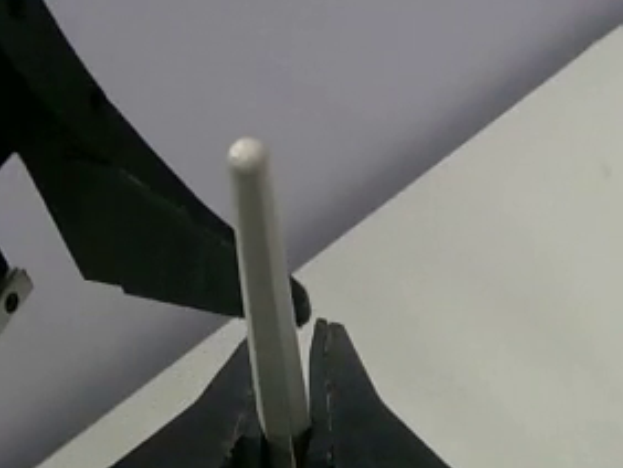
Pixel <89, 215> and pixel <252, 25> differ in depth, and the closer of them is pixel <89, 215>.
Relative to the camera, pixel <520, 232> sits at a depth of 640 mm.
The camera sees pixel <403, 51> at a depth of 710 mm.
Pixel <491, 118> appears at a camera distance of 774 mm.
The depth of pixel <509, 277> is 616 mm.
The distance of pixel <252, 25> from pixel <520, 232> is about 250 mm.
